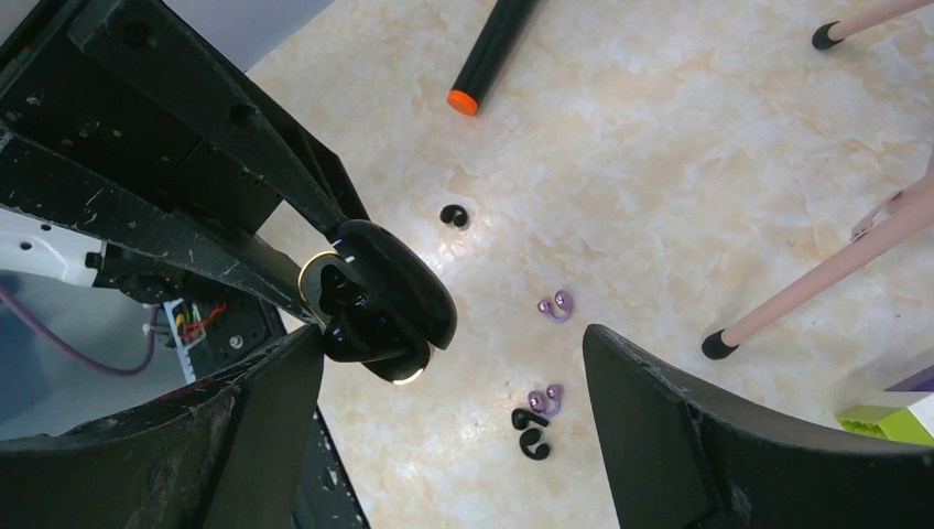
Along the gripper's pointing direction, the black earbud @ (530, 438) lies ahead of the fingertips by 7 centimetres.
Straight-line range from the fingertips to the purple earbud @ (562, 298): 29 centimetres.
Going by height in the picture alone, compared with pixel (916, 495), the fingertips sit higher.
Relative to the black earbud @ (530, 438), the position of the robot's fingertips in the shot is higher.
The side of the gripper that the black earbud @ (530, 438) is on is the right.
